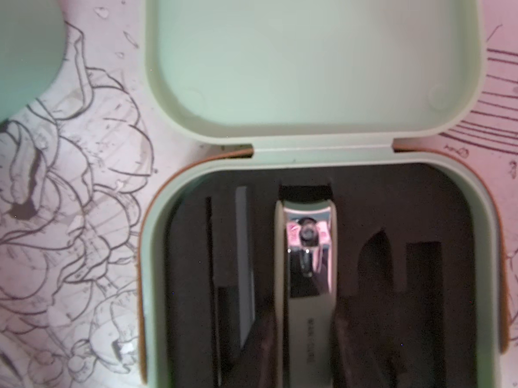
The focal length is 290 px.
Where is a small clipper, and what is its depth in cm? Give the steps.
Location: (305, 222)
Opposite edges: (275, 309), (333, 310)
Apparent span = √((333 − 275)² + (310 − 309)²) = 58 px
Real span ≈ 1.7 cm
Distance = focal length × real span ÷ apparent span = 290 × 1.7 ÷ 58 = 8.5 cm
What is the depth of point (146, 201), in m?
0.102
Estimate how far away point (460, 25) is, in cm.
9.5
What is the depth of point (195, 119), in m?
0.088
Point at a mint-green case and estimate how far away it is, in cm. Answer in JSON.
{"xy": [314, 41], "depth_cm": 9.1}
